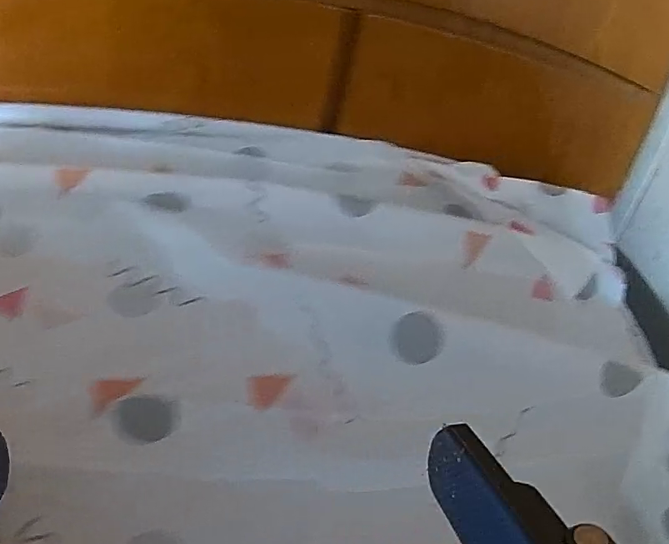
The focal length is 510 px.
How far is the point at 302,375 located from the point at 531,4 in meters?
0.382

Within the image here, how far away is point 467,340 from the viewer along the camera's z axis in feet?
0.946

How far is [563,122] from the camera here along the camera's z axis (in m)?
0.490

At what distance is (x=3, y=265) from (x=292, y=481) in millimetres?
224

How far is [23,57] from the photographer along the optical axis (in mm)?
364

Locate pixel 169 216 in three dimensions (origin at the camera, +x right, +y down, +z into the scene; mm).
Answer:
(-110, -38, 331)

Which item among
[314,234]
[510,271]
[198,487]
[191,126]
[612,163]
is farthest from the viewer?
[612,163]

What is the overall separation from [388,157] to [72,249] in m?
0.290

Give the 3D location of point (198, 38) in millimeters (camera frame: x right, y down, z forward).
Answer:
(-106, -198, 390)

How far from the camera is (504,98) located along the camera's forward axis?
18.30 inches

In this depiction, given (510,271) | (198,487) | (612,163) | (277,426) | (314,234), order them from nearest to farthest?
(198,487), (277,426), (314,234), (510,271), (612,163)

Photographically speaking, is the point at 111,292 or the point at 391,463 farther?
the point at 111,292

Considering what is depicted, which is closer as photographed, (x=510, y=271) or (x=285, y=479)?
(x=285, y=479)

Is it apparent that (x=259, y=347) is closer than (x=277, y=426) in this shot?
No

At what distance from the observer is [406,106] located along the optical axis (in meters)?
0.460

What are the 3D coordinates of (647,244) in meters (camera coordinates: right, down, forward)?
(0.379, -0.031, 0.528)

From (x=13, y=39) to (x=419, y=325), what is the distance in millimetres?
403

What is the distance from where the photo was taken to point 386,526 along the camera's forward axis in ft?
0.743

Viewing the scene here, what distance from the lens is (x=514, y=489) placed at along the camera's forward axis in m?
0.085

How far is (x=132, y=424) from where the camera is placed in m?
0.230

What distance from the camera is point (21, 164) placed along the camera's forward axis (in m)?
0.307

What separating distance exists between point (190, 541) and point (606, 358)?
0.251 m

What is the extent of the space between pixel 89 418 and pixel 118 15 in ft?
1.070
